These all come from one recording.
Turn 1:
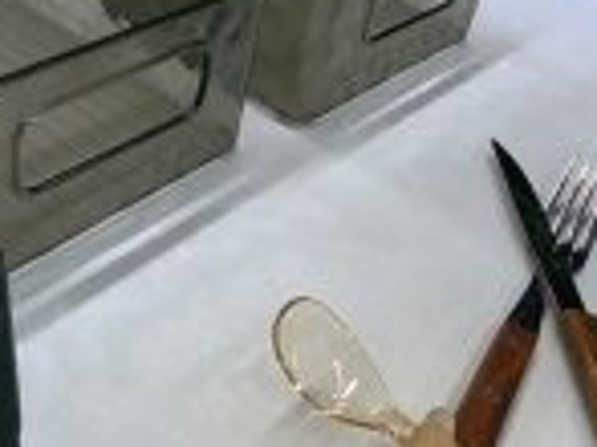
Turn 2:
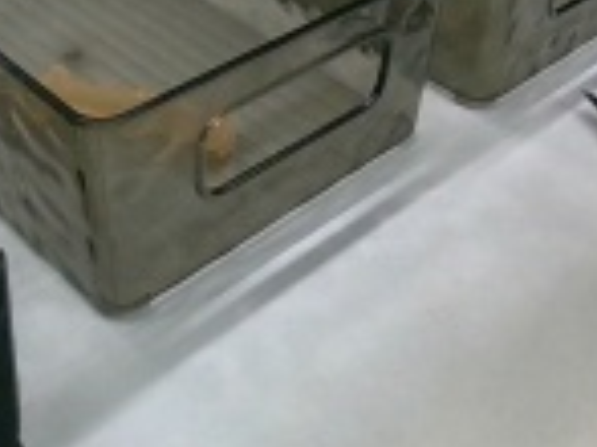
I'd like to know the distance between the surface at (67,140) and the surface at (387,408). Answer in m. About 0.117m
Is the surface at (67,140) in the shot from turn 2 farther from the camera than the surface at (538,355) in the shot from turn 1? No
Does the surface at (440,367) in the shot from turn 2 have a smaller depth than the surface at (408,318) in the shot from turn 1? Yes
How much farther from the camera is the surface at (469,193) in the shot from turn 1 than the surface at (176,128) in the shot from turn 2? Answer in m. 0.133m
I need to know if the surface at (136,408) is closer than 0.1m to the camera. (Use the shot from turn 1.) No
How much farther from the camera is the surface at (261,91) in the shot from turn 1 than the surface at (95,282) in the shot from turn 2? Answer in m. 0.125m
